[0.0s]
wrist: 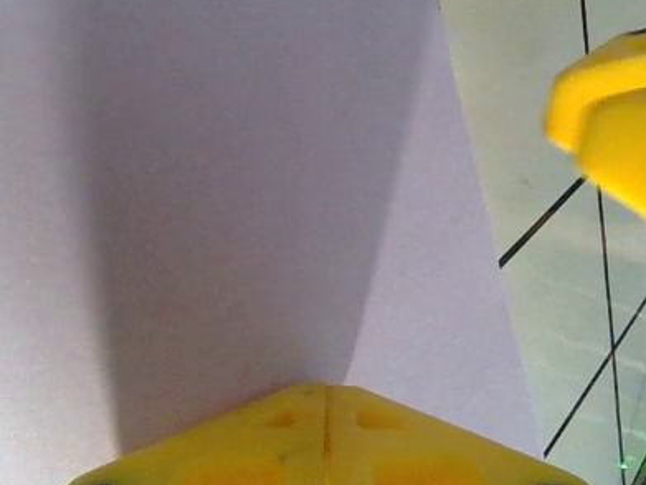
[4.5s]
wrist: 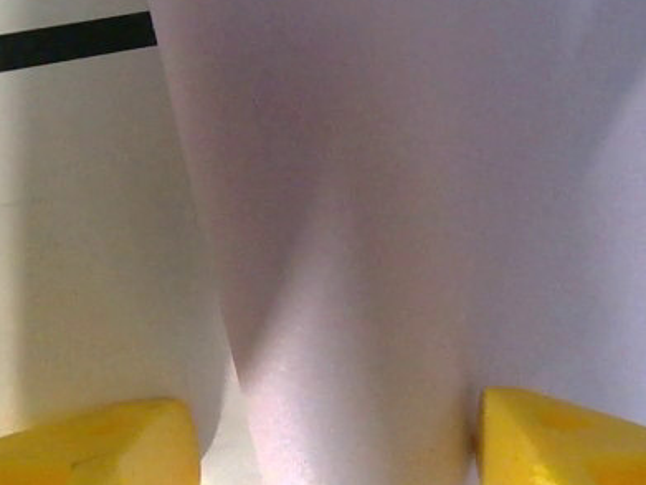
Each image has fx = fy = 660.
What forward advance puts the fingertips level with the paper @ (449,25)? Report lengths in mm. 15 millimeters.
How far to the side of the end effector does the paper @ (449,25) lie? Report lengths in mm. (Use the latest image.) Right 16 millimeters.
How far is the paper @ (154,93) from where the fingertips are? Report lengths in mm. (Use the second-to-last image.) 66 millimeters.
